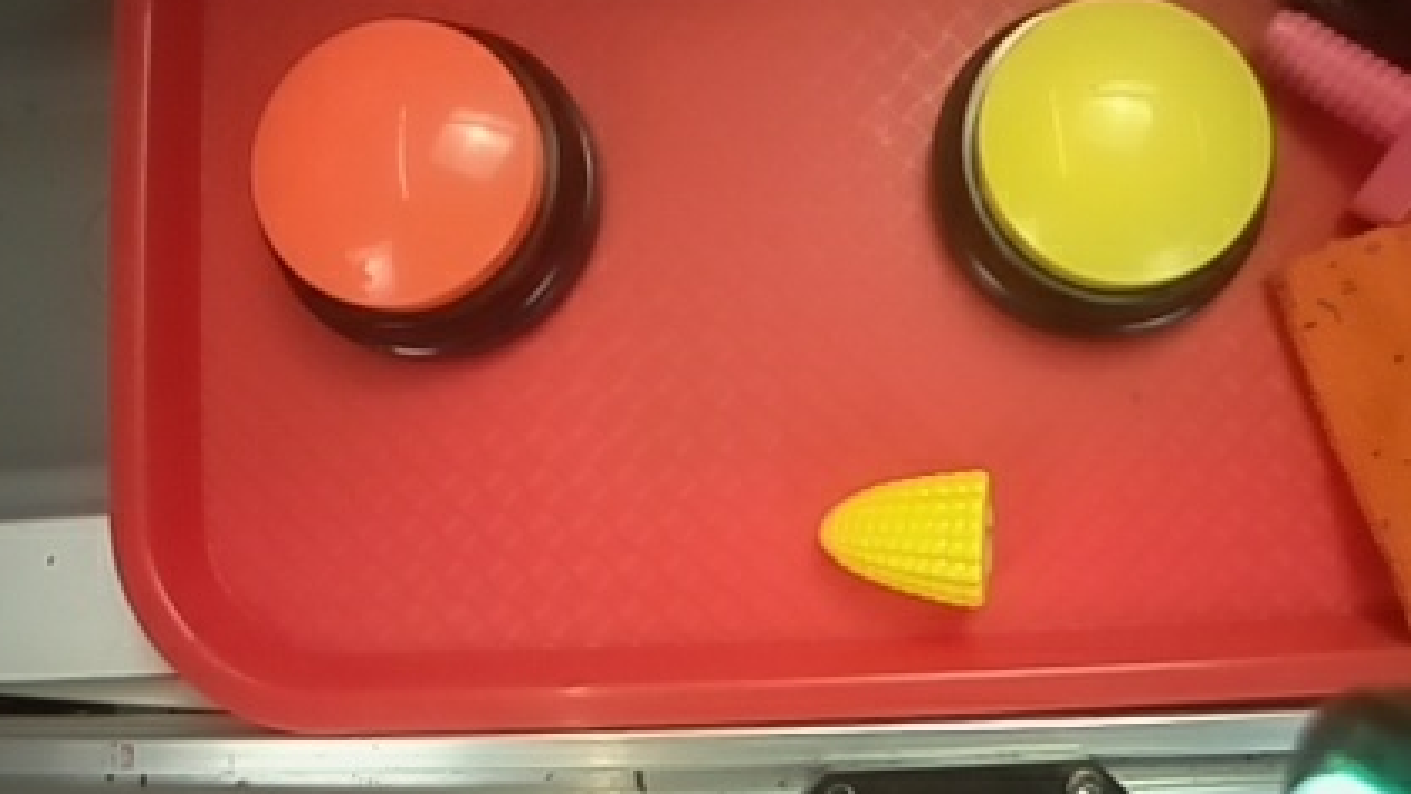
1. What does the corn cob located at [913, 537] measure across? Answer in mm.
28
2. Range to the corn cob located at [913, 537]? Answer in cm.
26.8
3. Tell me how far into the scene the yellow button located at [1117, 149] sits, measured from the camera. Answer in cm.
26.1
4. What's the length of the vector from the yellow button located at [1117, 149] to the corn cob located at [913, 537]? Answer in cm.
10.4
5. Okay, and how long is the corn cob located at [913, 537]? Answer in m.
0.042
